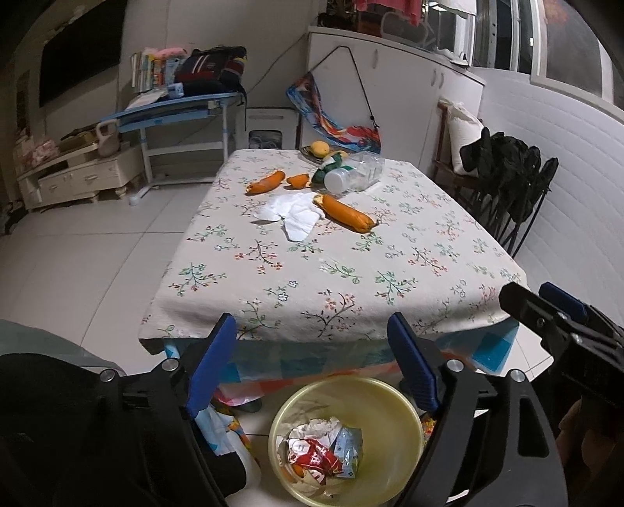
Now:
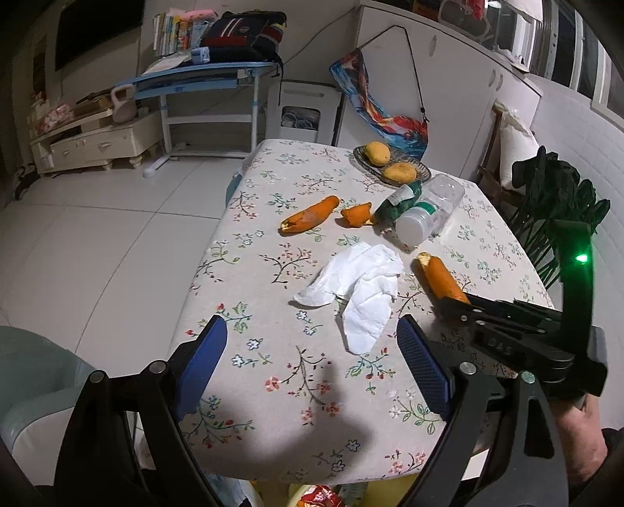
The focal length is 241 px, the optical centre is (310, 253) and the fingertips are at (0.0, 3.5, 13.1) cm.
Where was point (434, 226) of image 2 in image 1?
[354, 180]
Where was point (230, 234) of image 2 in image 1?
[213, 198]
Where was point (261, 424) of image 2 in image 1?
[231, 275]
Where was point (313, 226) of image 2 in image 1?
[268, 190]
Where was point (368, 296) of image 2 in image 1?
[300, 210]
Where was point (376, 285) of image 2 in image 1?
[306, 206]
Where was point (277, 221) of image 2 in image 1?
[244, 190]
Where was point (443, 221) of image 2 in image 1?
[365, 180]
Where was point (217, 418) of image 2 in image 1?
[202, 274]
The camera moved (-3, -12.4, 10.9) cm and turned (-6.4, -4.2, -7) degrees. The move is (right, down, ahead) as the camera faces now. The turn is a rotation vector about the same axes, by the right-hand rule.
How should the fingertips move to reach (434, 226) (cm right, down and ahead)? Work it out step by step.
In image 1: (354, 180)
Lens distortion: significant, but it mostly cancels in the depth
Without the rotation = (354, 180) rotated by (6.4, 4.2, 7) degrees = (386, 155)
Parallax in y = 155 - 226 = -71 px
Pixels from centre = 155 - 253 = -98 px
Depth = (focal length * move down - pixels from centre * move ahead) / parallax = (241 * (-12.4) - (-98) * 10.9) / (-71) = (-2988.4 - (-1068.2)) / (-71) = -1920.2 / (-71) = 27.0 cm
Right of the camera: about 15.4 cm
Down from the camera: about -3.3 cm
From the fingertips = (right, down, depth) - fingertips = (15.4, -3.3, 27.0) - (0.0, 3.5, 13.1) = (15.4, -6.8, 13.9) cm
Is that point where the fingertips would close? no
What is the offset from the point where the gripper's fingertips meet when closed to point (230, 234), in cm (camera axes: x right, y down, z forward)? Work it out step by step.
In image 1: (213, 198)
Lens distortion: too large to triangulate
Depth: about 24.2 cm
Right of the camera: about -8.3 cm
Down from the camera: about -1.9 cm
From the fingertips = (right, down, depth) - fingertips = (-8.3, -1.9, 24.2) - (0.0, 3.5, 13.1) = (-8.3, -5.4, 11.1) cm
Is that point where the fingertips would close? no
